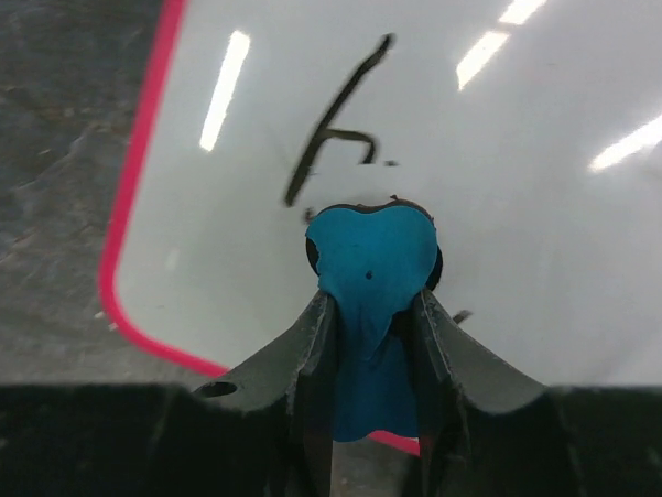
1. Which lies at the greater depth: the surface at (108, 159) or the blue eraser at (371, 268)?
The surface at (108, 159) is more distant.
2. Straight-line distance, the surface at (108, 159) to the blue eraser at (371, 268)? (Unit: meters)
0.152 m
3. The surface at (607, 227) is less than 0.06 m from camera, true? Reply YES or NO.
NO
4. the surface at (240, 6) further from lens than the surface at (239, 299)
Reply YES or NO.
NO
